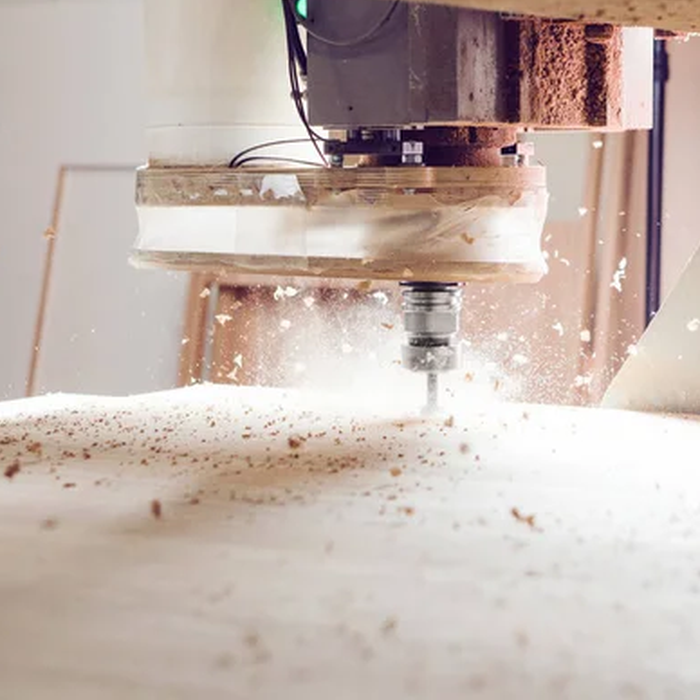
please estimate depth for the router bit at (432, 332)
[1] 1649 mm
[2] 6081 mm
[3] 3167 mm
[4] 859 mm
[1] 1649 mm
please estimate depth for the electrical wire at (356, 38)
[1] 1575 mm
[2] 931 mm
[1] 1575 mm
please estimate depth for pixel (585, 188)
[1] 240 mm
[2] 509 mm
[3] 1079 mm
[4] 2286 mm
[4] 2286 mm
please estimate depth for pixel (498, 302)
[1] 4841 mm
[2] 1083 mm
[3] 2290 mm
[3] 2290 mm
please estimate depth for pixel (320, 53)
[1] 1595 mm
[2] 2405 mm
[1] 1595 mm
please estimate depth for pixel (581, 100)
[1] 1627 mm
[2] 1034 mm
[1] 1627 mm
